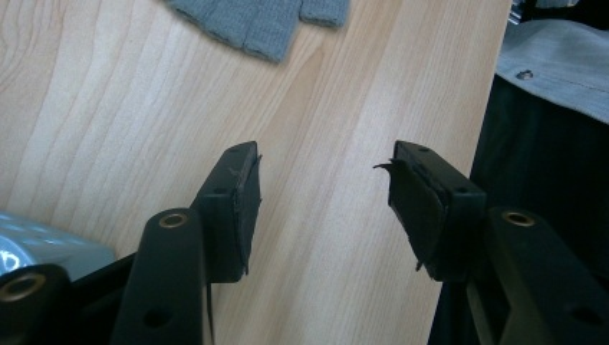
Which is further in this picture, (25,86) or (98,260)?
(25,86)

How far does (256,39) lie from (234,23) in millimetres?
15

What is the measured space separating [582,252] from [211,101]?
10.37 inches

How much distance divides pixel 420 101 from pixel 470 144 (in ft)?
0.15

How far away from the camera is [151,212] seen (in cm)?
16.2

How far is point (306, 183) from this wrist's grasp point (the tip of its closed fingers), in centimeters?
7.4

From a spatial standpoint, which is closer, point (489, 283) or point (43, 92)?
point (489, 283)

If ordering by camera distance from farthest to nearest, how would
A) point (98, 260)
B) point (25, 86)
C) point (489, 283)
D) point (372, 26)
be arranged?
1. point (372, 26)
2. point (25, 86)
3. point (98, 260)
4. point (489, 283)

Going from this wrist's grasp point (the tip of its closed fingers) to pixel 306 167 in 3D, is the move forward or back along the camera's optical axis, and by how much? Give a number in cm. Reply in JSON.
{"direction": "forward", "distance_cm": 7.4}

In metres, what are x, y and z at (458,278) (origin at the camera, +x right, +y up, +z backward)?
(0.042, -0.029, -0.085)

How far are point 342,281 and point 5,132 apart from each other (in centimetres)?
19.0

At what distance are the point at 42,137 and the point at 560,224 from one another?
0.32m

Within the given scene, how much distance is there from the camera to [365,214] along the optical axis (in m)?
0.18

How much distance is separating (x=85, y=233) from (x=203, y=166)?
6.6 centimetres

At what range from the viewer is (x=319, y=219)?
0.587ft

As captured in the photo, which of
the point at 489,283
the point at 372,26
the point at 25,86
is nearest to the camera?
the point at 489,283

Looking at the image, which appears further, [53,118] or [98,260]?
[53,118]

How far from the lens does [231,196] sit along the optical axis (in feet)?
0.26

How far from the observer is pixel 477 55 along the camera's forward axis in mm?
220

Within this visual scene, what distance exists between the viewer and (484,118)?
8.68 inches

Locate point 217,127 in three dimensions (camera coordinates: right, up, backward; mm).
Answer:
(-49, 26, -175)

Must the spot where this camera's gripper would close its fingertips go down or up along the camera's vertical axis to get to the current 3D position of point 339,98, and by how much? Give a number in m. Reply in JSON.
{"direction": "up", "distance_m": 0.041}

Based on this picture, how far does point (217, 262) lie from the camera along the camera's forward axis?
8.3 centimetres

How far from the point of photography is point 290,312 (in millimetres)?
168

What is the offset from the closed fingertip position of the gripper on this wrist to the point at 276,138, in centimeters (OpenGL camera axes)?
(-2.1, 1.5, -7.3)

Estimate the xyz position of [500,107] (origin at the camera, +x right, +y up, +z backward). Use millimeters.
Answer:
(142, 48, -225)

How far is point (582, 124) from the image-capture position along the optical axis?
0.737ft
